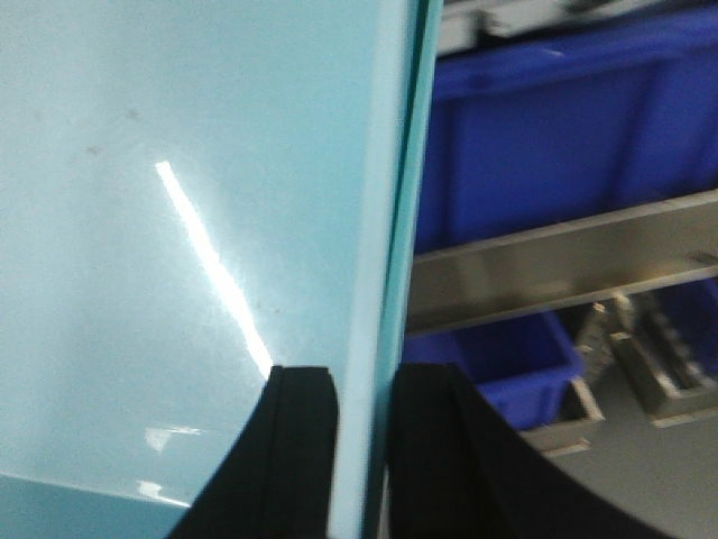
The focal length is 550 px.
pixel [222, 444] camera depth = 200 mm.
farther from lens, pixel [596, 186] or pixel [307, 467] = Pixel [596, 186].
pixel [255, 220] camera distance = 189 mm.
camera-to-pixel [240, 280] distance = 188 mm.
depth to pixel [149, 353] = 196 mm.
